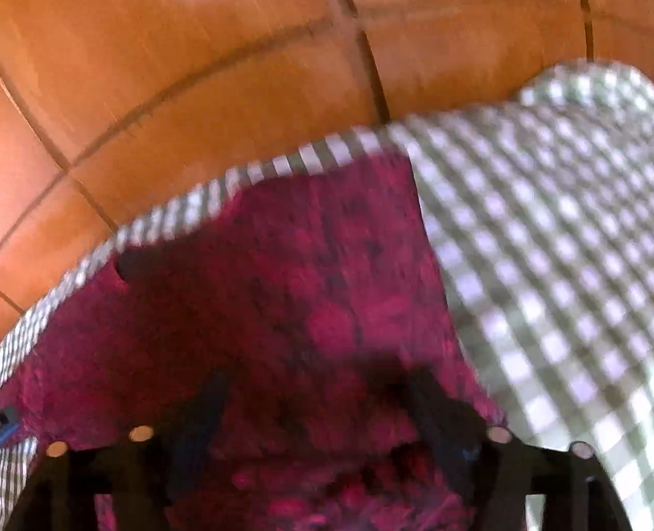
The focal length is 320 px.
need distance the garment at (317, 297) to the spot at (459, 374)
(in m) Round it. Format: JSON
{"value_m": 0.09}
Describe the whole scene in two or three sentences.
A dark red, mottled piece of cloth lies on a gray-and-white checked fabric, with orange-brown tiles beyond it. Black gripper parts reach in from the bottom edge of the view.
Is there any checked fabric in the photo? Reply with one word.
Yes
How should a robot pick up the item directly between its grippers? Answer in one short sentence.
Pinch a fold of the soft cloth gently and lift it slowly so it doesn't snag.
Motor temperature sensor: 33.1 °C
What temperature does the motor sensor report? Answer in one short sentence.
The motor sensor reports 33.1 °C.
